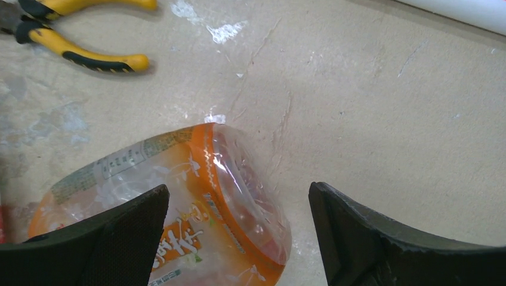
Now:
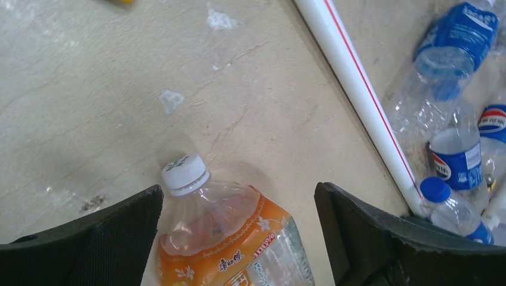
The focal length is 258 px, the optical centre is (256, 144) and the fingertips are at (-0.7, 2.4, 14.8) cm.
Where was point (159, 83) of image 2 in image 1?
[199, 114]
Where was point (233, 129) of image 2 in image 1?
[288, 122]
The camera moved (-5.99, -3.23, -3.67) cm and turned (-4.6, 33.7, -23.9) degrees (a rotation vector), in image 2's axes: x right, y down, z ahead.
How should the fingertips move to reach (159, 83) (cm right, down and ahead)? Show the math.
Match in image 1: (199, 114)
Lens distortion: small
Without the rotation = (199, 114) rotated by (4.6, -33.7, 23.9) degrees = (24, 8)
Disparity in x = 24 − 159 = -135 px
Pixels from centre = 24 − 256 = -232 px
Depth = (focal length × move right − pixels from centre × move ahead) ÷ disparity = (258 × (-5.99) − (-232) × (-3.67)) ÷ (-135) = (-1545.42 − 851.44) ÷ (-135) = -2396.86 ÷ (-135) = 17.8 cm
Right of the camera = (x − centre x) × depth ÷ focal length = (159 − 256) × 17.8 ÷ 258 = -6.7 cm
Down from the camera = (y − centre y) × depth ÷ focal length = (83 − 144) × 17.8 ÷ 258 = -4.2 cm
Offset = (right, down, depth) − fingertips = (-6.7, -4.2, 17.8) − (-0.7, 2.4, 14.8) = (-6.0, -6.6, 3.0) cm
Between the fingers? no
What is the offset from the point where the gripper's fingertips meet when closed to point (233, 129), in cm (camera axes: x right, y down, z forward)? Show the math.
Match in image 1: (288, 122)
Lens distortion: small
Without the rotation = (288, 122) rotated by (4.6, -33.7, 23.9) degrees = (143, 80)
Disparity in x = 143 − 233 = -90 px
Pixels from centre = 143 − 256 = -113 px
Depth = (focal length × move right − pixels from centre × move ahead) ÷ disparity = (258 × (-5.99) − (-113) × (-3.67)) ÷ (-90) = (-1545.42 − 414.71) ÷ (-90) = -1960.13 ÷ (-90) = 21.8 cm
Right of the camera = (x − centre x) × depth ÷ focal length = (233 − 256) × 21.8 ÷ 258 = -1.9 cm
Down from the camera = (y − centre y) × depth ÷ focal length = (129 − 144) × 21.8 ÷ 258 = -1.3 cm
Offset = (right, down, depth) − fingertips = (-1.9, -1.3, 21.8) − (-0.7, 2.4, 14.8) = (-1.2, -3.7, 7.0) cm
Between the fingers? no
